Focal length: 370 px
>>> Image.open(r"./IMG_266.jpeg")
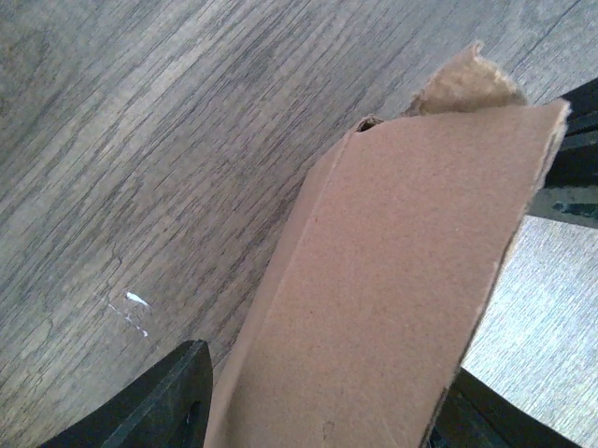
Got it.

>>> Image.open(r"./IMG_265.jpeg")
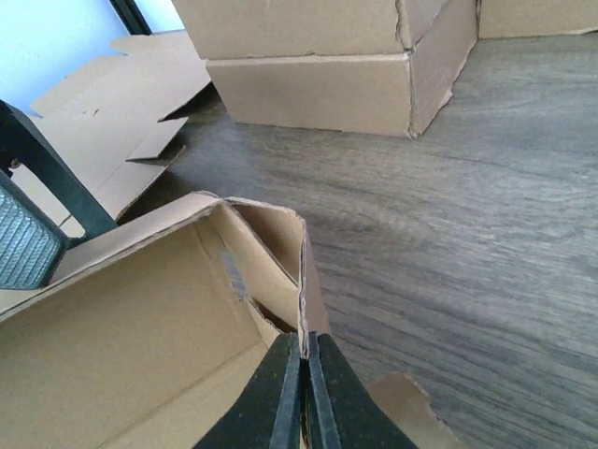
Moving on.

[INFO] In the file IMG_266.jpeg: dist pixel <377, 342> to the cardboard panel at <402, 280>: 12 millimetres
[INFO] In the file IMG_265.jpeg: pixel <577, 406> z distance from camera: 138 millimetres
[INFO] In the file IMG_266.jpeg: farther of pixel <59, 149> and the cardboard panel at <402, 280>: Pixel <59, 149>
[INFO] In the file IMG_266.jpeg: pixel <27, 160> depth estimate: 171 millimetres
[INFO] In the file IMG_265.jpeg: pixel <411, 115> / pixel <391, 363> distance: 164 millimetres
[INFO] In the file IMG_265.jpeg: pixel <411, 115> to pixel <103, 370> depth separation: 96 millimetres
